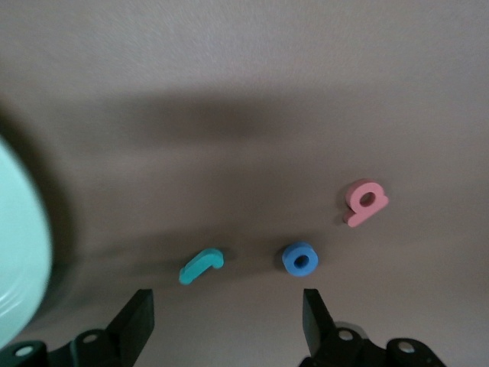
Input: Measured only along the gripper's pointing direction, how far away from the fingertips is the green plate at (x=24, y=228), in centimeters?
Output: 0.7 centimeters
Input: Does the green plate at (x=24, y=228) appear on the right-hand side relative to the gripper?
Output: No
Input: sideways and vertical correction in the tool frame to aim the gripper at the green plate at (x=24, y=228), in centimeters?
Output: 11.7 centimeters left, 3.7 centimeters up
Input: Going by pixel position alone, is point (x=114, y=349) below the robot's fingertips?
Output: Yes
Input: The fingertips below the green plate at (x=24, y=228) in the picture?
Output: Yes
